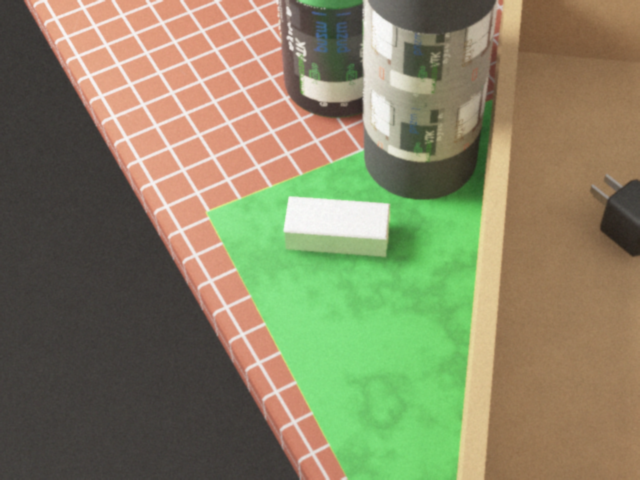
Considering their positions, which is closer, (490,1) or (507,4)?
(490,1)

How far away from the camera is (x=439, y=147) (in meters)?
0.716

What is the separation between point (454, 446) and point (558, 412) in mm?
63

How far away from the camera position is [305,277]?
727 millimetres

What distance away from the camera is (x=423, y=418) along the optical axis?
670 millimetres

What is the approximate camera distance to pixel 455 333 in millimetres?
701

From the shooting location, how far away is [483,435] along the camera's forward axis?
0.581m

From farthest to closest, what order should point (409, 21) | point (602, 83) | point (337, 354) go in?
point (602, 83) > point (337, 354) > point (409, 21)

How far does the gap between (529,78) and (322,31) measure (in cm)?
16.7

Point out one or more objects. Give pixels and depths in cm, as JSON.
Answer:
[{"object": "block", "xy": [337, 226], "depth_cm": 72.3}]

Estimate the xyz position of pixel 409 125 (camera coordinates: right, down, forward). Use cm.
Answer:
(5.4, -6.9, 70.1)

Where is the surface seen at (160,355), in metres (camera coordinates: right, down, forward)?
(-0.207, 0.150, 1.516)

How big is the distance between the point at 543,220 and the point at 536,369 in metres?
0.108

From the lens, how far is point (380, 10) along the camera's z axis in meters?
0.641

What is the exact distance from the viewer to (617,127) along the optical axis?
78.6 cm

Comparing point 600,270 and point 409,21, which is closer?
point 409,21

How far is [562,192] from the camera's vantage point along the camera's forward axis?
75.6 cm

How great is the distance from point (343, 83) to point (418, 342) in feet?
0.606
